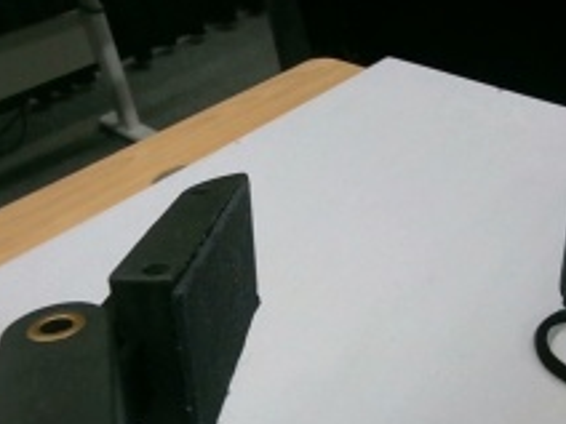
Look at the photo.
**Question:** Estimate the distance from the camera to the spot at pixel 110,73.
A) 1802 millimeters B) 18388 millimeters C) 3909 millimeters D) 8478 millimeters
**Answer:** A

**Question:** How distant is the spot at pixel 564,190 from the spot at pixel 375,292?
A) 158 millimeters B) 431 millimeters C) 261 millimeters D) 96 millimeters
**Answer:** A

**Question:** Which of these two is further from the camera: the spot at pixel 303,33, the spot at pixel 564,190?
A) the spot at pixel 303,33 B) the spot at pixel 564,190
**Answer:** A

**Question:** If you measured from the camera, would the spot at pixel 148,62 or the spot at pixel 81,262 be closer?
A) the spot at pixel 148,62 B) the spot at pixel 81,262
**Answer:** B

